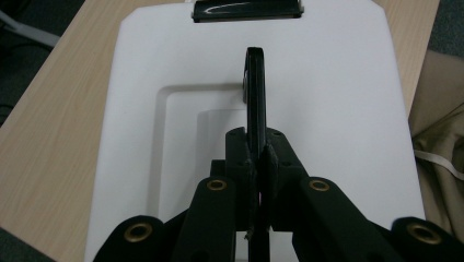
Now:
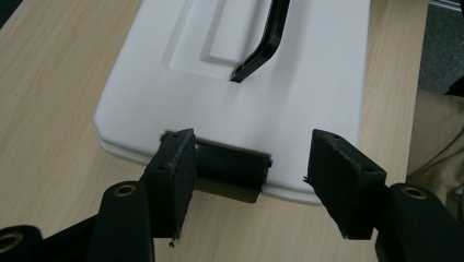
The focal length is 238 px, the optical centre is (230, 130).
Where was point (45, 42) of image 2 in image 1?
[115, 13]
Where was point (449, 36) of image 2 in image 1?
out of view
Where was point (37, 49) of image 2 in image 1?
[109, 19]
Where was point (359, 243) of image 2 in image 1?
hidden
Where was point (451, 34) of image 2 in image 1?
out of view
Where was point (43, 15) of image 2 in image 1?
out of view
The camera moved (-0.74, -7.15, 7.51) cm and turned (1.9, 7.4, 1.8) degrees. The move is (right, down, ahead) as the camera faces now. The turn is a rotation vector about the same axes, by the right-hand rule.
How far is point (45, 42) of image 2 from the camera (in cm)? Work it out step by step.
Match in image 1: (115, 13)
Lens distortion: small
Without the rotation = (115, 13) rotated by (-1.9, -7.4, -1.8) degrees = (73, 19)
Shift in x = 73 - 45 = 28 px
Pixels from centre = 73 - 230 = -157 px
Depth = (focal length * move right - pixels from centre * move ahead) / shift = (238 * (-0.74) - (-157) * 7.51) / 28 = (-176.12 - (-1179.07)) / 28 = 1002.95 / 28 = 35.8 cm
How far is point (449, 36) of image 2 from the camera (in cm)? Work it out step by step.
Match in image 1: out of view, so can't triangulate
Estimated depth ≈ 105.9 cm
